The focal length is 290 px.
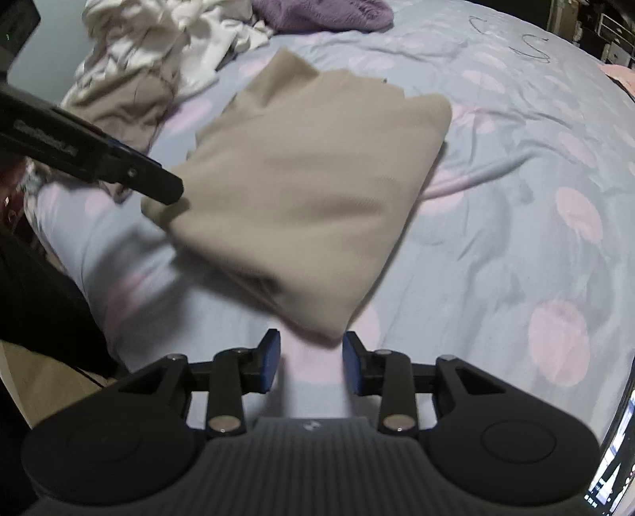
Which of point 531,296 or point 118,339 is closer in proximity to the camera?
point 531,296

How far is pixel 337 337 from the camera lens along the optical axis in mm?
173

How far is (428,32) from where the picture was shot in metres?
0.460

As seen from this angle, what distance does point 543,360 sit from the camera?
15.3 centimetres

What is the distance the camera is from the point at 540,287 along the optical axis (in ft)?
0.589

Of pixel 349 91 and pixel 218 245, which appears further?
pixel 349 91

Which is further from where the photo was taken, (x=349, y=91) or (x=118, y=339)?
(x=349, y=91)

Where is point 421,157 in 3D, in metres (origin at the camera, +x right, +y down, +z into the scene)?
(0.082, -0.083, 0.202)

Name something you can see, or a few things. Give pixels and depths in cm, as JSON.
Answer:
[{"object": "folded beige garment", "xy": [313, 206], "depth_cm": 18.6}]

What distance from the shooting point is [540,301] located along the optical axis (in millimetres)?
174

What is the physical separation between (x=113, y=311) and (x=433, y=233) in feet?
0.896

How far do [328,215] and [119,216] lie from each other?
229 millimetres

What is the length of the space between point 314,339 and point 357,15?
585 millimetres

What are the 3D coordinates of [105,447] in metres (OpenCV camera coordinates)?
(-0.041, 0.036, 0.040)

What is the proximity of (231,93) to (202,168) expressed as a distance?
0.730 feet

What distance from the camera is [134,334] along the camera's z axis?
0.203 metres

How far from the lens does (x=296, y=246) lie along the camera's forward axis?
17.9 centimetres

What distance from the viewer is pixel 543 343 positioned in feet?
0.522
